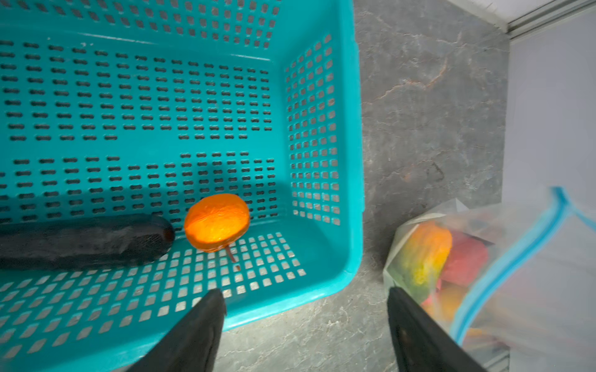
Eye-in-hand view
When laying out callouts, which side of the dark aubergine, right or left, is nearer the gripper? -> right
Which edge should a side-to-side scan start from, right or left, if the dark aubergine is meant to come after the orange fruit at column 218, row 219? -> right
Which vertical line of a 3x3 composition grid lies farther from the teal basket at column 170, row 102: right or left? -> right
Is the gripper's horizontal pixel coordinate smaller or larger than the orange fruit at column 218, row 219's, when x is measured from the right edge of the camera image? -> smaller
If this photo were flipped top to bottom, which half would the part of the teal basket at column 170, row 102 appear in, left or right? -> left
